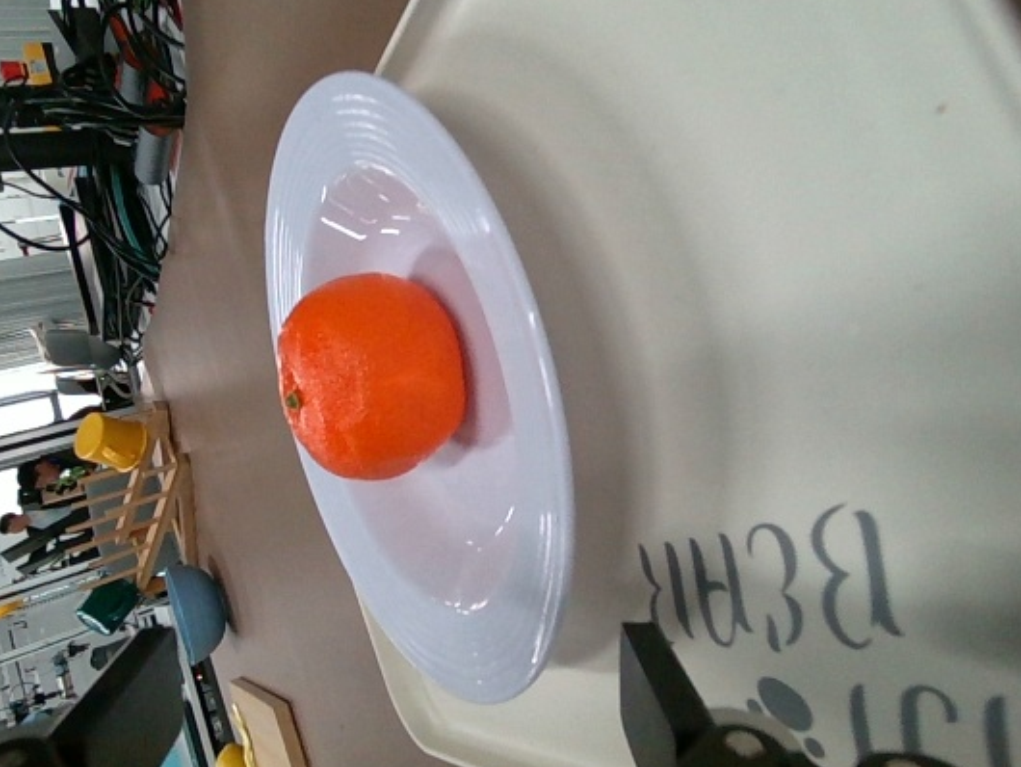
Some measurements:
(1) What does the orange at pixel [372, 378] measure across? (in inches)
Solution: 2.6 in
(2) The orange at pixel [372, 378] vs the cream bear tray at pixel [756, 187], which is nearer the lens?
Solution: The cream bear tray
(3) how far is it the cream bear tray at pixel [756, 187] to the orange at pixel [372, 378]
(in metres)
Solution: 0.131 m
